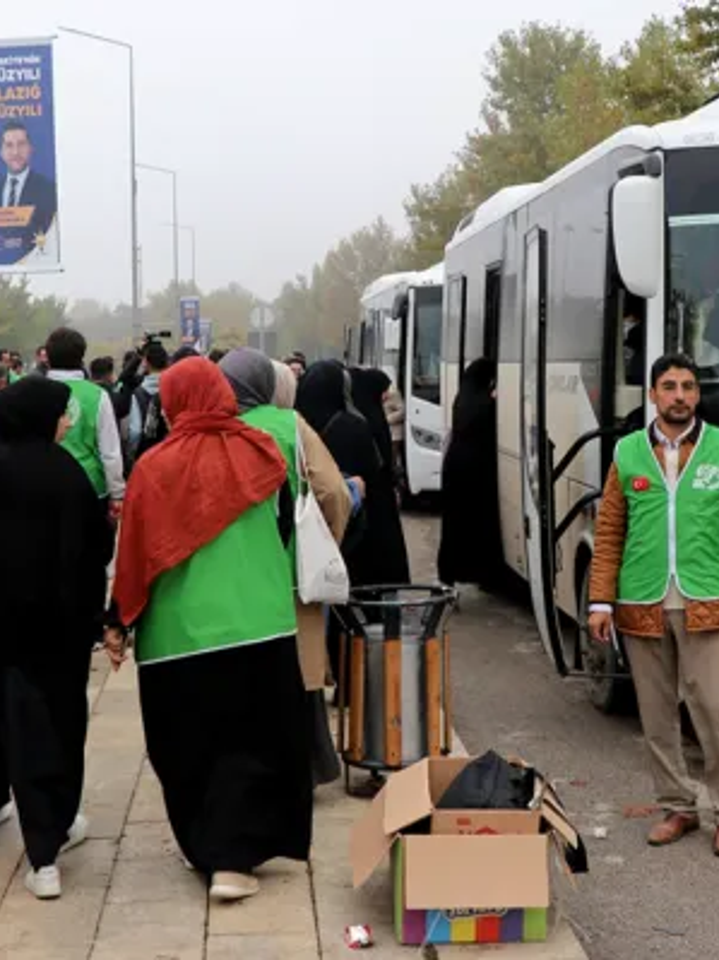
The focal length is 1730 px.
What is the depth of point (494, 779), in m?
5.55
